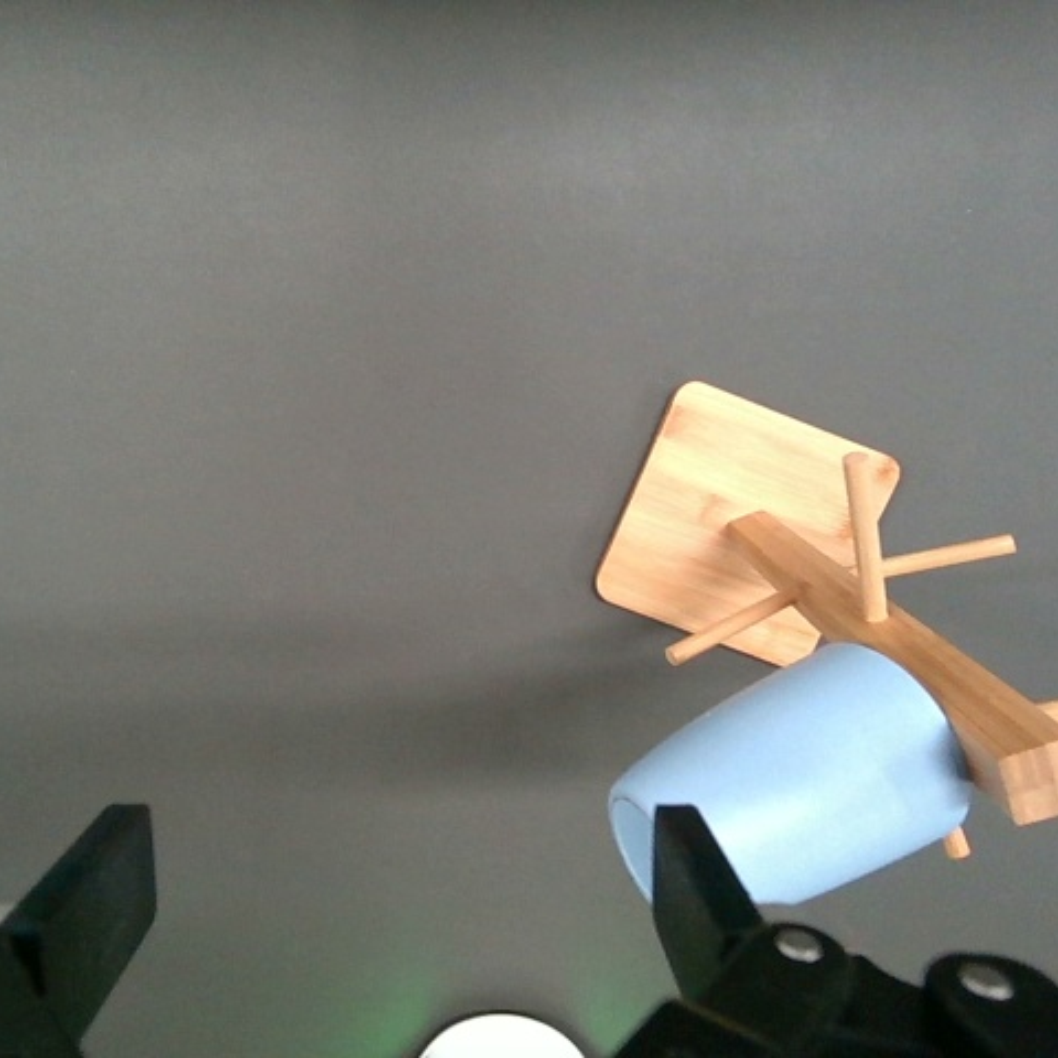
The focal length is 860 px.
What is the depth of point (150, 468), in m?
0.601
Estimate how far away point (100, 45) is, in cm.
54.5
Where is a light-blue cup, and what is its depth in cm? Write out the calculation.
Location: (825, 770)
Opposite edges: (629, 869), (940, 713)
Size in pixels = √((940 - 629)² + (869 - 713)²) = 348 px
Actual size ≈ 11.9 cm
Distance from the camera = focal length · actual size / size in pixels = 860 · 11.9 / 348 = 29.4 cm
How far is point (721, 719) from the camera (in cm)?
31.0
